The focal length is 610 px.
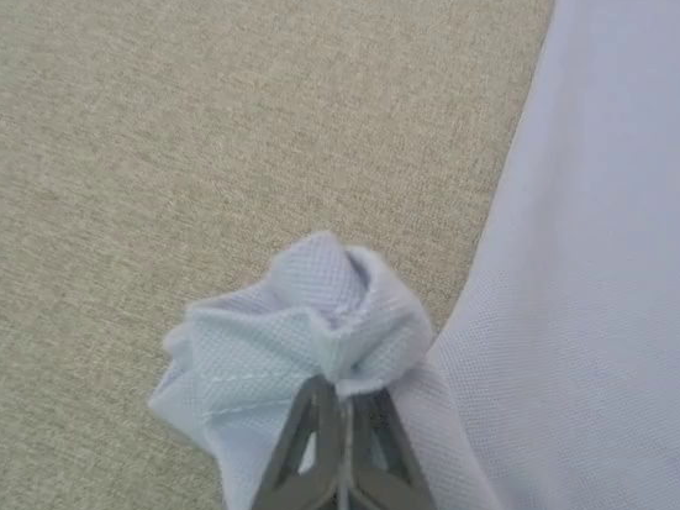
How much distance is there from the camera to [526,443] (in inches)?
6.07

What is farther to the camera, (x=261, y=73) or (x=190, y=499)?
(x=261, y=73)

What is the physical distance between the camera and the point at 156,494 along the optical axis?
13.7 cm

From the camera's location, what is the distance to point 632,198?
0.212m

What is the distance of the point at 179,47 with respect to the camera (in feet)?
0.740

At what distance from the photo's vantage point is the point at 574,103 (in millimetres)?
241

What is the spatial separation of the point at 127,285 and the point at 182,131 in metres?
0.059

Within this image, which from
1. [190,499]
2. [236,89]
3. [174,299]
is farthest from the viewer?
[236,89]

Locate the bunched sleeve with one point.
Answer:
[304,327]

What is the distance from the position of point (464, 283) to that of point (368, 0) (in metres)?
0.144

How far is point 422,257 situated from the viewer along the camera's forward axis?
183mm

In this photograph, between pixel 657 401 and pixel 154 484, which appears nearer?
pixel 154 484

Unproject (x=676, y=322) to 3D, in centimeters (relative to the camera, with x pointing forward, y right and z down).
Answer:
(18.3, 10.4, 2.1)

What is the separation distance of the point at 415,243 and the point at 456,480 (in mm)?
88

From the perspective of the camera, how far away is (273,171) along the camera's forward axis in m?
0.195

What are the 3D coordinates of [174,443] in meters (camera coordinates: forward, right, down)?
(0.144, -0.040, 0.045)

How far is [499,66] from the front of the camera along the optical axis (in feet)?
0.818

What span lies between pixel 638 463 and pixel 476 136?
12.0cm
